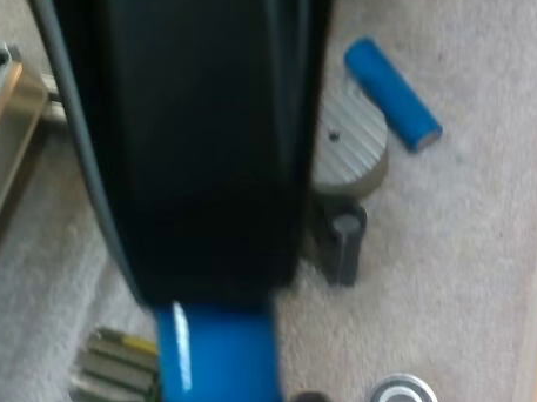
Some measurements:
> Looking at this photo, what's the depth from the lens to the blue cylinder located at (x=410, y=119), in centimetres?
approximately 34.3 centimetres
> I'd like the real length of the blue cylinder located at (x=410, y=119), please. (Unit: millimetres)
approximately 65 millimetres
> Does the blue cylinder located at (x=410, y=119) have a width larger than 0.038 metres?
no
